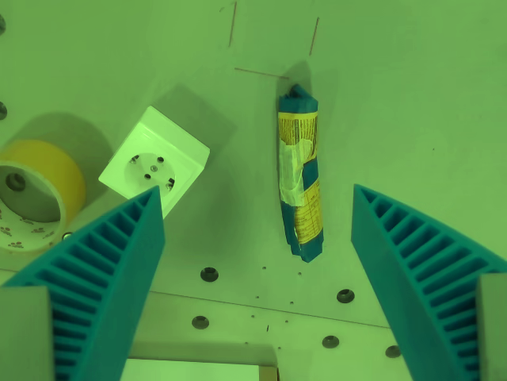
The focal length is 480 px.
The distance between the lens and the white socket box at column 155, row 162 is 0.390 metres.
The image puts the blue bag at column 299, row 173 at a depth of 0.397 metres.
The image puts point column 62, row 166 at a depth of 0.408 metres.
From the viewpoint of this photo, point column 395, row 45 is 0.385 metres away.
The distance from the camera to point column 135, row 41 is 0.382 metres.
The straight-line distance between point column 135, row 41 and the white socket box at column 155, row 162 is 0.097 metres.
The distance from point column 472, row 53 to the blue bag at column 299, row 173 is 0.168 metres.
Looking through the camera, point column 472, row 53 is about 0.388 metres away.
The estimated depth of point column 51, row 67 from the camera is 0.391 metres.
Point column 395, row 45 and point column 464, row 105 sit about 0.081 metres from each other.
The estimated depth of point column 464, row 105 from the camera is 0.407 metres.
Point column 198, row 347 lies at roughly 0.519 metres from the camera.
